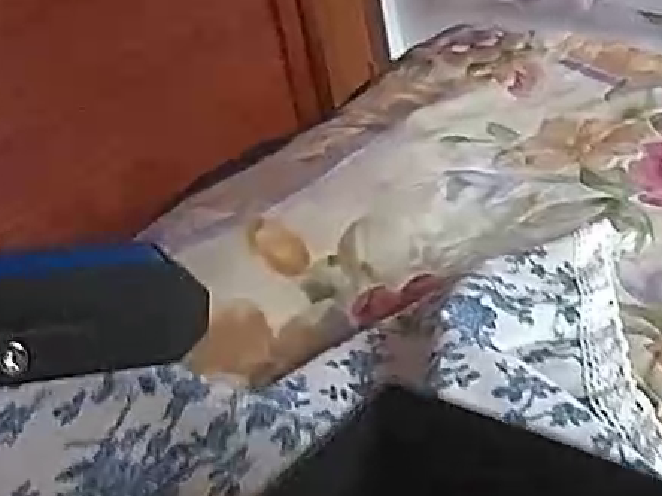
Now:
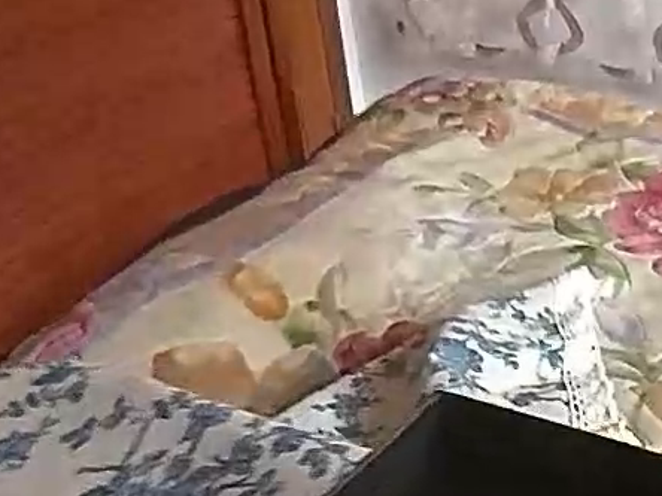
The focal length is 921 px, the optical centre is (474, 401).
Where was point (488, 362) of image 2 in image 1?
[502, 319]
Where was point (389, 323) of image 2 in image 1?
[410, 277]
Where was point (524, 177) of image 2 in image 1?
[551, 128]
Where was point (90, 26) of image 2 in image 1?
out of view
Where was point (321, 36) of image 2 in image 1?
out of view
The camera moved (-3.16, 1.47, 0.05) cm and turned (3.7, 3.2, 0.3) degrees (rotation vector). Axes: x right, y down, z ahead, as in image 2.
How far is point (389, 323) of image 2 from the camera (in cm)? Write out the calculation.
Match in image 1: (410, 277)
Lens distortion: small
Corrected for the turn = (410, 277) rotated by (-3.7, -3.2, -0.3) degrees = (358, 337)
Disparity in x = 358 - 389 = -31 px
Pixels from centre = 358 - 474 = -116 px
Depth = (focal length × move right - pixels from centre × move ahead) / disparity = (921 × (-3.16) - (-116) × 0.05) / (-31) = (-2910.36 - (-5.8)) / (-31) = -2904.56 / (-31) = 93.7 cm
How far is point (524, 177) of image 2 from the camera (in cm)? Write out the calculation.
Match in image 1: (551, 128)
Lens distortion: too large to triangulate
Estimated depth ≈ 121.7 cm
